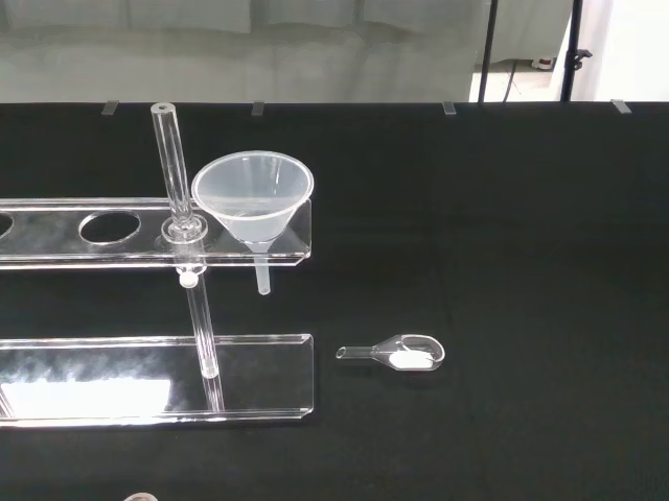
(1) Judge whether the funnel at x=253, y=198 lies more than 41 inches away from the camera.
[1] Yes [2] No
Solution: 2
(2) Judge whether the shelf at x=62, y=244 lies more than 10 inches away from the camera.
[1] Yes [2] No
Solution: 1
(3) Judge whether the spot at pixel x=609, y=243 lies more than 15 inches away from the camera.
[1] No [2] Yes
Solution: 2
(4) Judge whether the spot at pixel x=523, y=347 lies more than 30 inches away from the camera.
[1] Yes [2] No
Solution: 2
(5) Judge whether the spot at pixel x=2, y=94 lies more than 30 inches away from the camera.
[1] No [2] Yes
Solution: 2
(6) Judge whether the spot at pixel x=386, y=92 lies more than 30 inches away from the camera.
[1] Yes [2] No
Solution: 1
